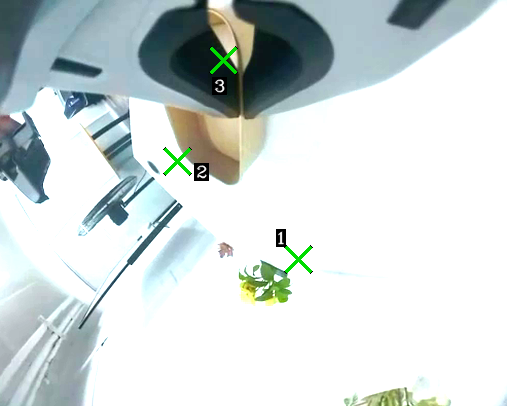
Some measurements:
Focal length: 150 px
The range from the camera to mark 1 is 0.392 m.
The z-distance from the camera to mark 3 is 0.074 m.
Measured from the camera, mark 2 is 0.356 m away.
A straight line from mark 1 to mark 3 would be 0.421 m long.
